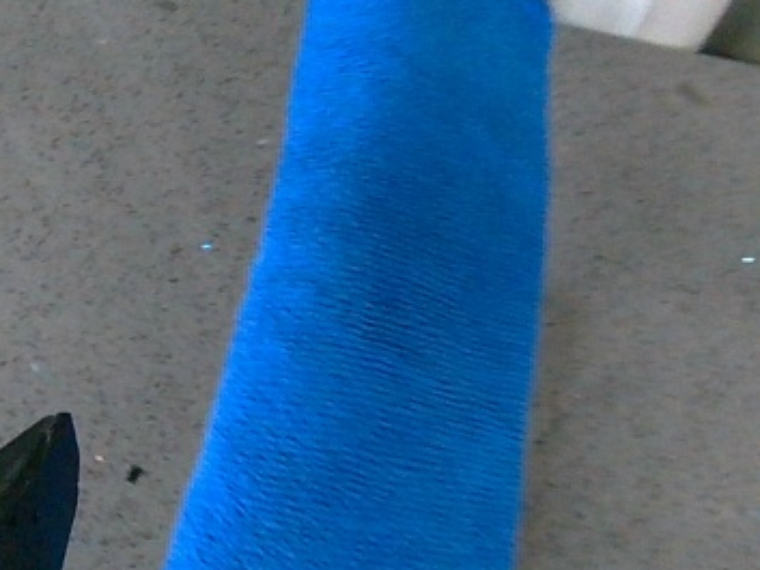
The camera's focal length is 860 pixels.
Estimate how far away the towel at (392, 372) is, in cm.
26.6
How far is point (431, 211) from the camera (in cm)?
27.2
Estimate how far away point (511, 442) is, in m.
0.26
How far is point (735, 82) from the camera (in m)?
0.45
